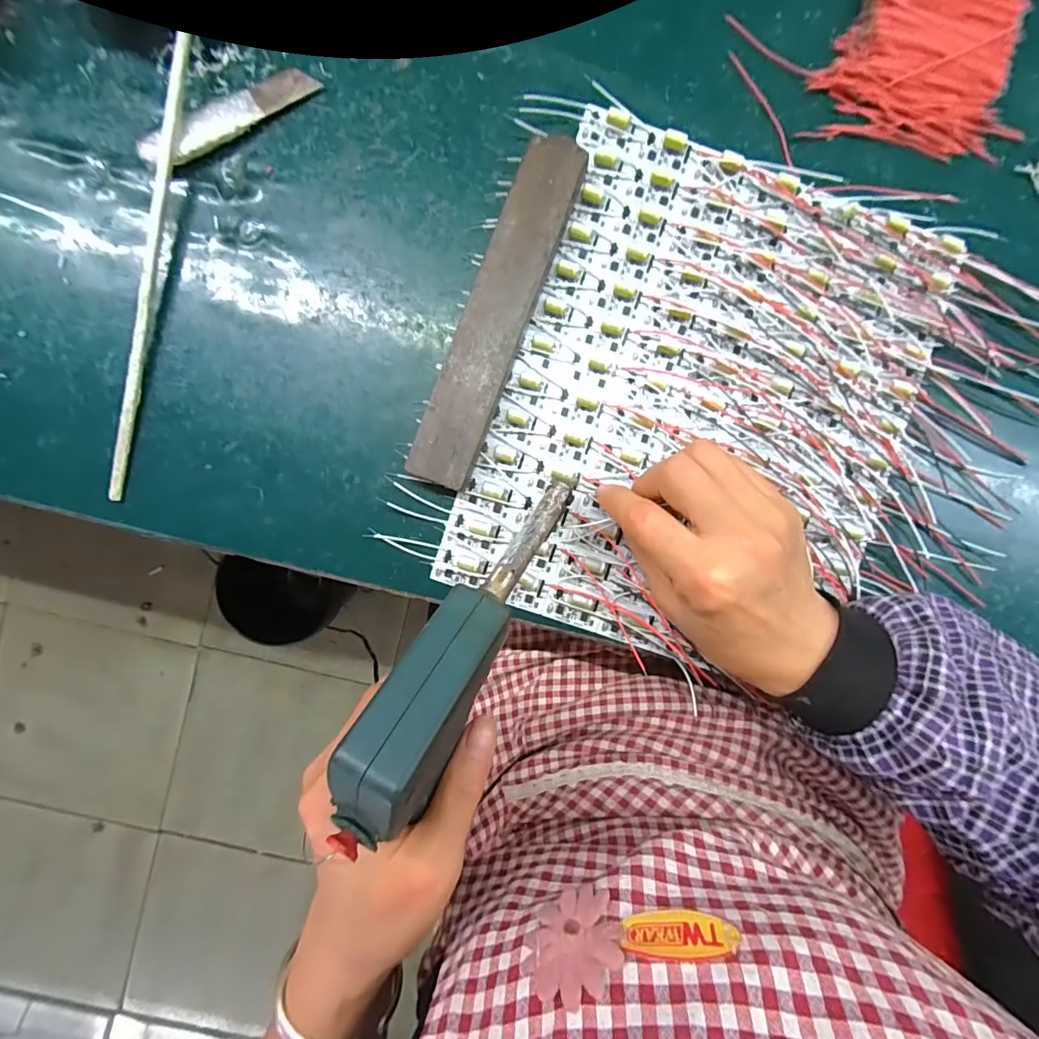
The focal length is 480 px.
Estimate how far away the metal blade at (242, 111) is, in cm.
26.5
